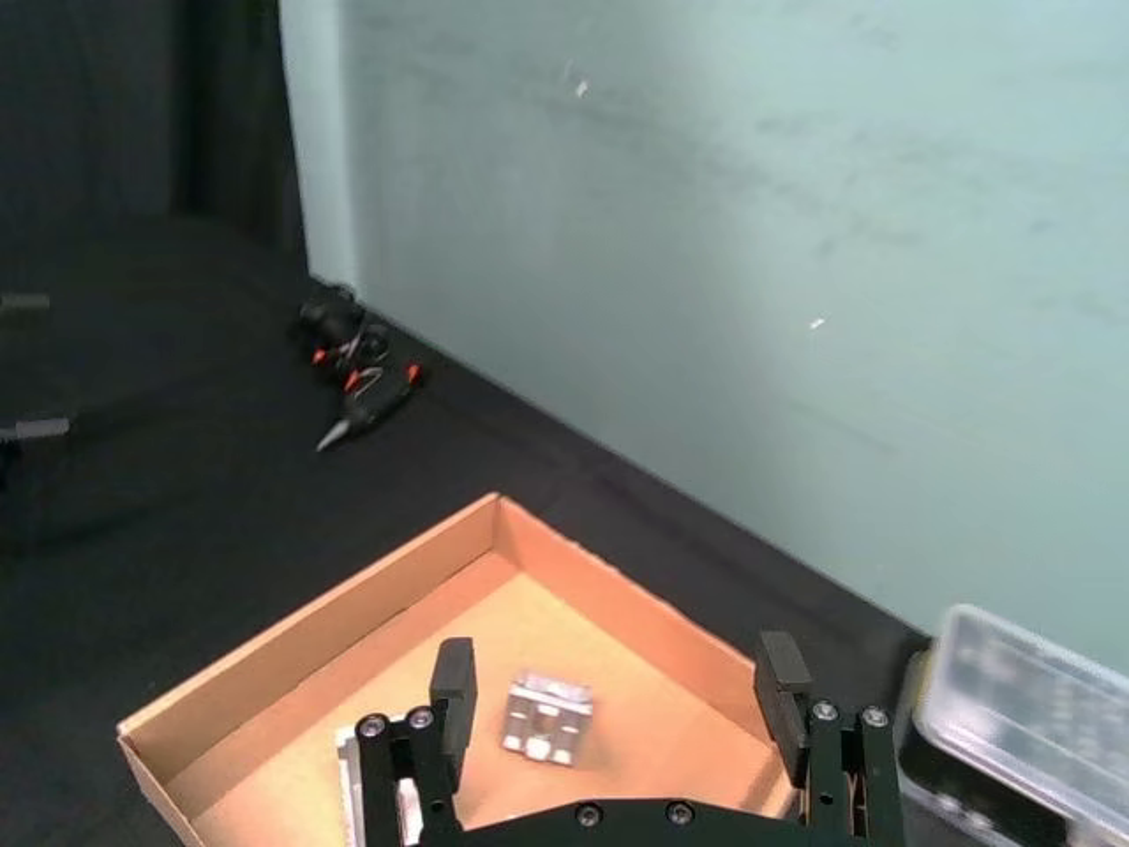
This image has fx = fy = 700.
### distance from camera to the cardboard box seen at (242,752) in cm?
28.6 centimetres.

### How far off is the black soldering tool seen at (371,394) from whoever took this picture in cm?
48.2 centimetres.

